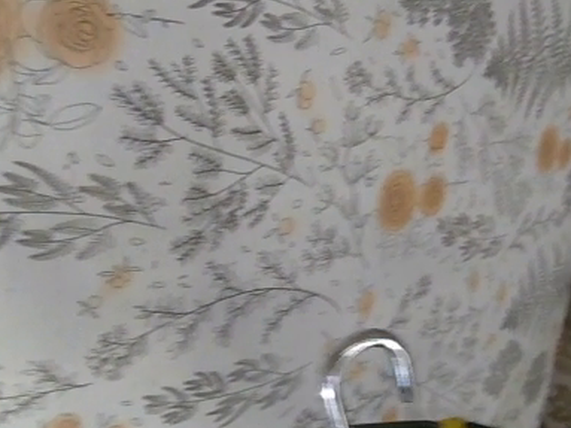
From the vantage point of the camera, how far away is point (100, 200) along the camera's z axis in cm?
23.0

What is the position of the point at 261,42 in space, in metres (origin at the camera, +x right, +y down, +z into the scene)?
(-0.011, -0.079, 0.274)

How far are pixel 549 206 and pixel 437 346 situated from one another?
19.3 centimetres

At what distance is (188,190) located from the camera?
25.9cm

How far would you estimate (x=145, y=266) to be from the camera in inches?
9.84

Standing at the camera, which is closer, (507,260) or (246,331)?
(246,331)

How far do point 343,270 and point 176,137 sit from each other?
14.2cm

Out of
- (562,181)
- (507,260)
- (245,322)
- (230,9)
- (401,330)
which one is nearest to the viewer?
(230,9)

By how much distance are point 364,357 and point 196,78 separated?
0.22 metres

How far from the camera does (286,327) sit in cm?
32.0

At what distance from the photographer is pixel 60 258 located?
0.730 ft

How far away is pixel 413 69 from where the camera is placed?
35.8 cm

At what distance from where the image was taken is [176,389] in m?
0.27

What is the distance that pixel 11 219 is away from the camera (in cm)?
20.7

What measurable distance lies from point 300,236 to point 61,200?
134mm

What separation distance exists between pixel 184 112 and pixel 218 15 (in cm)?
4.4

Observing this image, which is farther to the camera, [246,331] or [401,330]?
[401,330]

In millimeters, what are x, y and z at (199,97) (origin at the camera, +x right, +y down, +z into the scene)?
(-38, -50, 255)

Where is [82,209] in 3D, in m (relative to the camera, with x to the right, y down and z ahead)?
(-0.079, -0.002, 0.226)

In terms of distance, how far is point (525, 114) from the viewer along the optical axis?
1.546 ft

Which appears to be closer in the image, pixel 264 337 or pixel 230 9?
pixel 230 9

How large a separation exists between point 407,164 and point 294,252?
0.11 m

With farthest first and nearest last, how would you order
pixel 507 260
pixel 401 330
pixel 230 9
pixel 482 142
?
1. pixel 507 260
2. pixel 482 142
3. pixel 401 330
4. pixel 230 9
